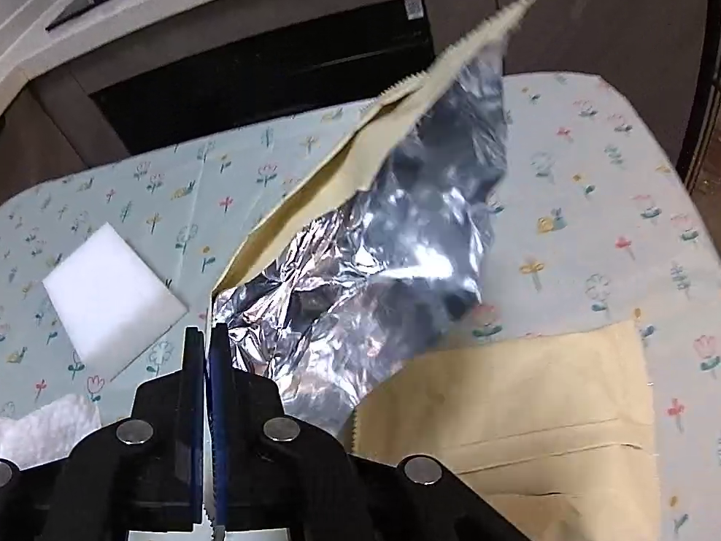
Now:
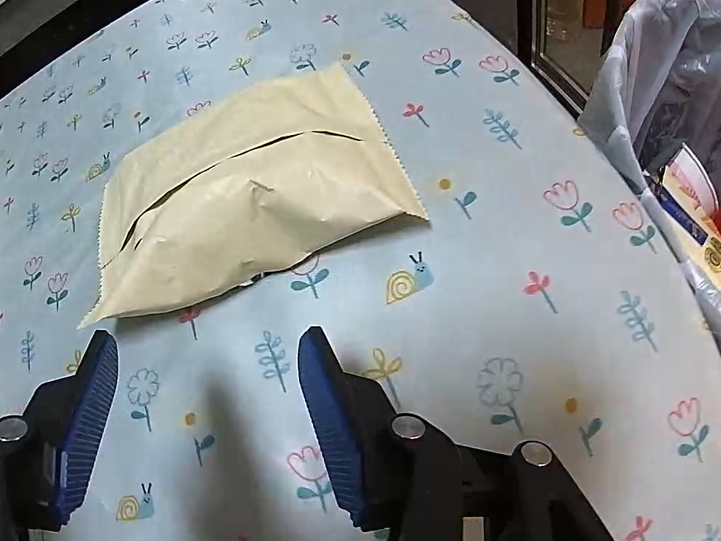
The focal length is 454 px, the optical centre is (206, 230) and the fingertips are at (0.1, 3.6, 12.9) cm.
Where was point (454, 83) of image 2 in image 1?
[710, 386]
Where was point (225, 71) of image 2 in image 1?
[514, 269]
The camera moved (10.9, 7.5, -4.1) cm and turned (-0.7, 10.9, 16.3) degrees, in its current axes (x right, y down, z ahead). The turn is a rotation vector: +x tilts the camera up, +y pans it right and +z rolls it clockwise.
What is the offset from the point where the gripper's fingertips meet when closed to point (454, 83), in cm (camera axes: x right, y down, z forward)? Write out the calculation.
In image 1: (710, 386)
Lens distortion: too large to triangulate
Depth ≈ 18.2 cm
Right of the camera ≈ 11.6 cm
Down from the camera ≈ -6.9 cm
Offset = (right, down, depth) - fingertips = (11.6, -6.9, 18.2) - (0.1, 3.6, 12.9) = (11.5, -10.5, 5.3) cm
Would the fingertips close on that exact spot? no
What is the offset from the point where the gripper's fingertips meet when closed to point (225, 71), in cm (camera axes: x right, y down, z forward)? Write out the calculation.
In image 1: (514, 269)
Lens distortion: too large to triangulate
Depth ≈ 26.4 cm
Right of the camera ≈ 1.2 cm
Down from the camera ≈ -9.7 cm
Offset = (right, down, depth) - fingertips = (1.2, -9.7, 26.4) - (0.1, 3.6, 12.9) = (1.1, -13.3, 13.5) cm
Would the fingertips close on that exact spot? no
